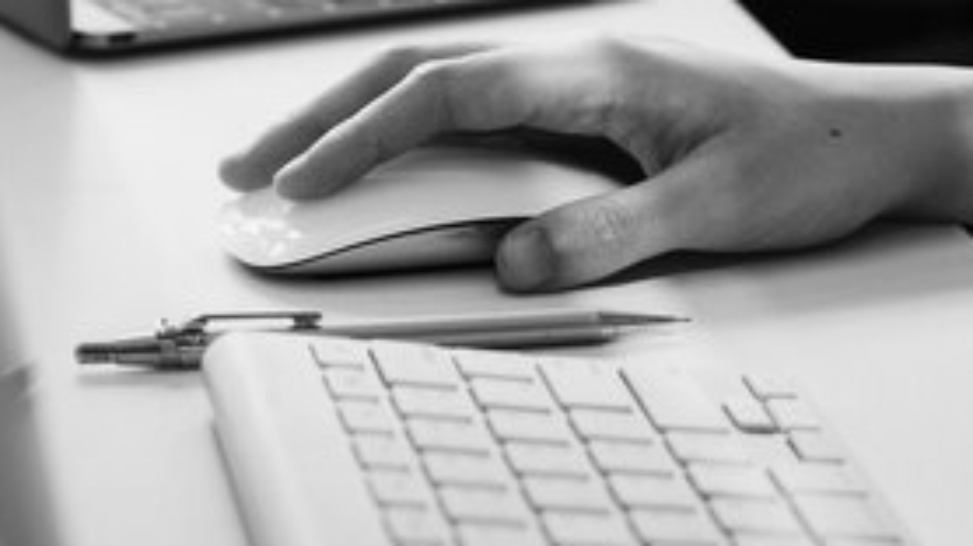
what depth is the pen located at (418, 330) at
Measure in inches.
Depth: 34.3 inches.
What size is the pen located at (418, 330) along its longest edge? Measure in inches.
Approximately 5.4 inches.
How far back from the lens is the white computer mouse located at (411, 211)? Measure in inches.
Roughly 36.0 inches.
